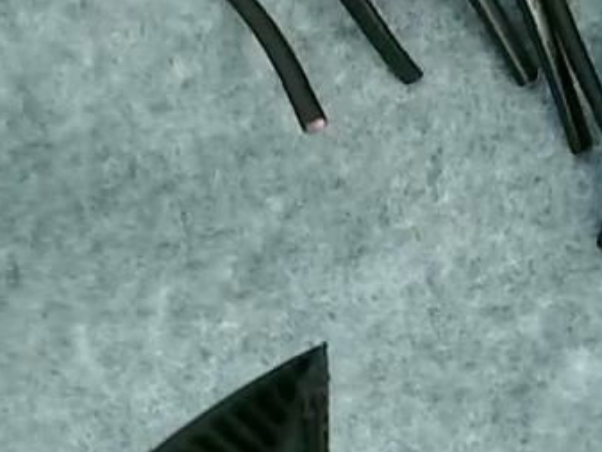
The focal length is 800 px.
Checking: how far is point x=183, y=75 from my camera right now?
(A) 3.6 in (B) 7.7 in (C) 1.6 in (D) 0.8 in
B
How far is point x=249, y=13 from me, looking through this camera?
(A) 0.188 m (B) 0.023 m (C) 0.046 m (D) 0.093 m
A
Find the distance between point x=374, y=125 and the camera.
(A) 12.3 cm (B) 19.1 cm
B
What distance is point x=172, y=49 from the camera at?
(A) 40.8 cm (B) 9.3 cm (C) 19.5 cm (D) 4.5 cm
C
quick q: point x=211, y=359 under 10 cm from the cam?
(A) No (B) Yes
A
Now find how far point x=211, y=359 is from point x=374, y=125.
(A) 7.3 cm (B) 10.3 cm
A
